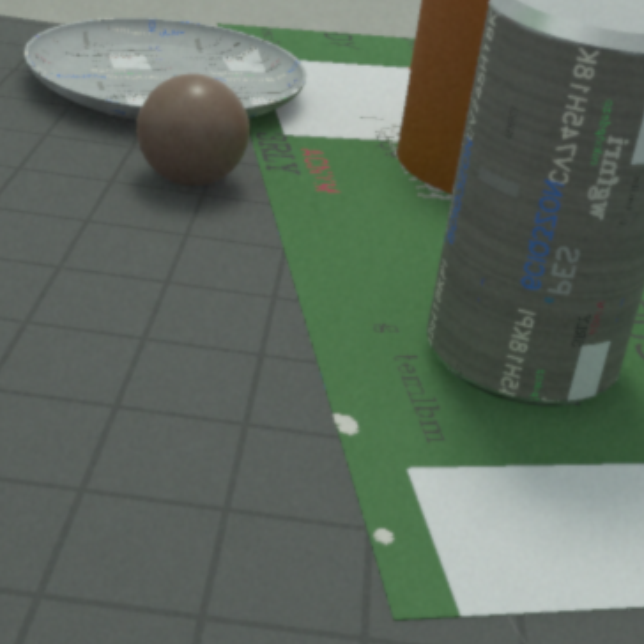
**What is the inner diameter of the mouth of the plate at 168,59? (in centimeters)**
13.5 cm

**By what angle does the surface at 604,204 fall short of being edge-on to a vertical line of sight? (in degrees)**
0 deg

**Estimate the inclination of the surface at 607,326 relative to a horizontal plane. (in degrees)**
90 deg

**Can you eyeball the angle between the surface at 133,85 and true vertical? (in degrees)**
90 deg

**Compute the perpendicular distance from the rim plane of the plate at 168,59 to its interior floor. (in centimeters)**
1.1 cm

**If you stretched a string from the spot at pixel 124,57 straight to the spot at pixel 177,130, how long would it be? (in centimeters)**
16.6 cm

